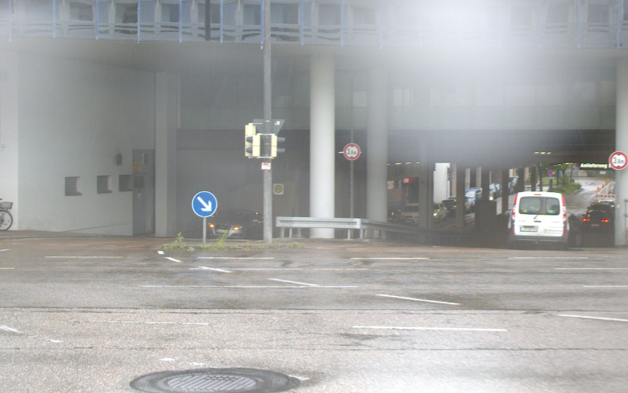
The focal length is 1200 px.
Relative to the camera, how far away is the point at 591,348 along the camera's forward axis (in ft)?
34.4

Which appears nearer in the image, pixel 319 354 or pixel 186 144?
pixel 319 354

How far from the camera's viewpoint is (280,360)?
9776 millimetres

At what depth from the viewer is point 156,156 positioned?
47.9 m

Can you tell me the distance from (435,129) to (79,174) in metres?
18.3

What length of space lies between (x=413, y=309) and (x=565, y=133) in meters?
42.5

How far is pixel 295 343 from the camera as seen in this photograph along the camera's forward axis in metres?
10.7

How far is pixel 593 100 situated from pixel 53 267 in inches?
1144

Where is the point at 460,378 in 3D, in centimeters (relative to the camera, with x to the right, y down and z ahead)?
(109, 134, 892)

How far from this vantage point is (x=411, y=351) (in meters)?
10.3

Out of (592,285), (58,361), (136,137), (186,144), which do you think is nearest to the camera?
(58,361)

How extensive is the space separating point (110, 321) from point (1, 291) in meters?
3.77

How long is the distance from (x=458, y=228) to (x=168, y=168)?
633 inches

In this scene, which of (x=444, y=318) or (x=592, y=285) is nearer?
(x=444, y=318)

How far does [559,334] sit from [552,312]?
1.91m

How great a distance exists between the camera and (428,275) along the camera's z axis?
17.9 m

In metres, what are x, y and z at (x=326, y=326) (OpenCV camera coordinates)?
(0.12, 1.28, 11.97)

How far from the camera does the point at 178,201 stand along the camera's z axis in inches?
1917

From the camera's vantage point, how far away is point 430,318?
490 inches

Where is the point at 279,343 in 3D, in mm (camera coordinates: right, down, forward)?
(-316, 1314, 10817)

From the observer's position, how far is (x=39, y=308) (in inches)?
541

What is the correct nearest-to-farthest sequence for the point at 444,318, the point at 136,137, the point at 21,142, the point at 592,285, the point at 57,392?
1. the point at 57,392
2. the point at 444,318
3. the point at 592,285
4. the point at 21,142
5. the point at 136,137

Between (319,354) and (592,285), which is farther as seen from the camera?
(592,285)
